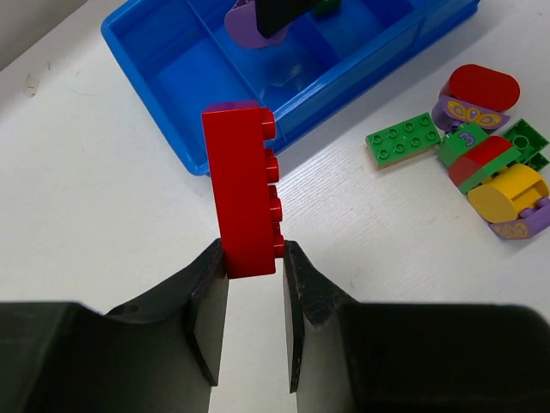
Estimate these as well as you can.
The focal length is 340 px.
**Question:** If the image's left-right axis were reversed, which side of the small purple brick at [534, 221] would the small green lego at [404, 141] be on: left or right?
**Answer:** Right

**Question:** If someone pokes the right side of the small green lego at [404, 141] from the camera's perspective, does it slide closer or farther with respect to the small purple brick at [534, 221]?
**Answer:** Farther

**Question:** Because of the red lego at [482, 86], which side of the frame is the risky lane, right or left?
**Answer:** Right

